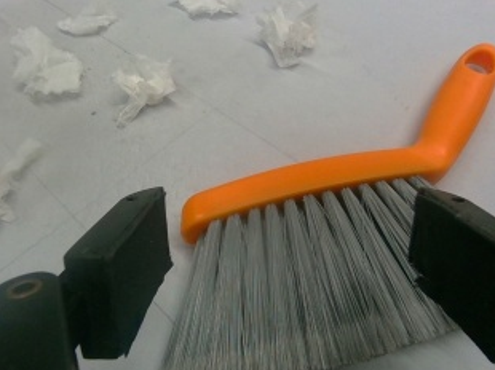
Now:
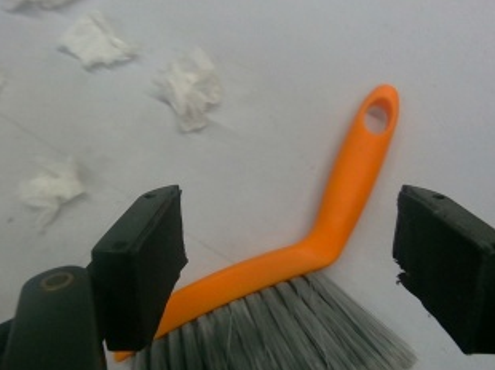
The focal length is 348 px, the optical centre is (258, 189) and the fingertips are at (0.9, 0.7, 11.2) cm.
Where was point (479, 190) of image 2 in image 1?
out of view
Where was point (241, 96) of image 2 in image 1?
[334, 49]
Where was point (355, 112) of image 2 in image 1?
[454, 64]
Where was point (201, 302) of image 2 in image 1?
[277, 189]
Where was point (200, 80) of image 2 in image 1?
[299, 26]
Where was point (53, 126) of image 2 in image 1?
[153, 51]
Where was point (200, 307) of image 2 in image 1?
[274, 193]
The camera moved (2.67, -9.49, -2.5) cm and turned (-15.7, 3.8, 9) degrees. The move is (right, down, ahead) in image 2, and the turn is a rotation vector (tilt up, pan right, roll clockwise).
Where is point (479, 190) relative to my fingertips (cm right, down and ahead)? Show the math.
Match in image 1: out of view, so can't triangulate
Estimated depth ≈ 19.6 cm
Right of the camera ≈ 12.6 cm
Down from the camera ≈ 0.1 cm
From the fingertips = (right, down, depth) − fingertips = (12.6, 0.1, 19.6) − (0.9, 0.7, 11.2) = (11.7, -0.6, 8.4) cm
If I closed now, would that point be between the fingertips? no
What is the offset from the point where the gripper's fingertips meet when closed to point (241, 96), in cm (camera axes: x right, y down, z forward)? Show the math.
Match in image 1: (334, 49)
Lens distortion: small
Without the rotation = (334, 49) rotated by (15.7, -3.8, -9) degrees = (286, -87)
Shift in y = -87 − 96 = -183 px
Pixels from centre = -87 − 189 = -276 px
Depth = (focal length × move down − pixels from centre × move ahead) ÷ shift = (348 × (-9.49) − (-276) × (-2.5)) ÷ (-183) = (-3302.52 − 690) ÷ (-183) = -3992.52 ÷ (-183) = 21.8 cm
Right of the camera = (x − centre x) × depth ÷ focal length = (241 − 258) × 21.8 ÷ 348 = -1.1 cm
Down from the camera = (y − centre y) × depth ÷ focal length = (96 − 189) × 21.8 ÷ 348 = -5.8 cm
From the fingertips = (right, down, depth) − fingertips = (-1.1, -5.8, 21.8) − (0.9, 0.7, 11.2) = (-2.0, -6.5, 10.6) cm
If I closed now, would that point be between the fingertips? no
